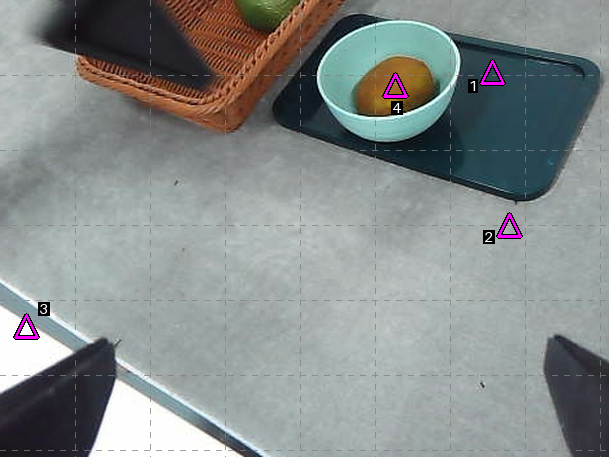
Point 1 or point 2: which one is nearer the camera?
Point 2
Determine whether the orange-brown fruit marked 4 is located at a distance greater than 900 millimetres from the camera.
No
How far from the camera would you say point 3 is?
495 millimetres
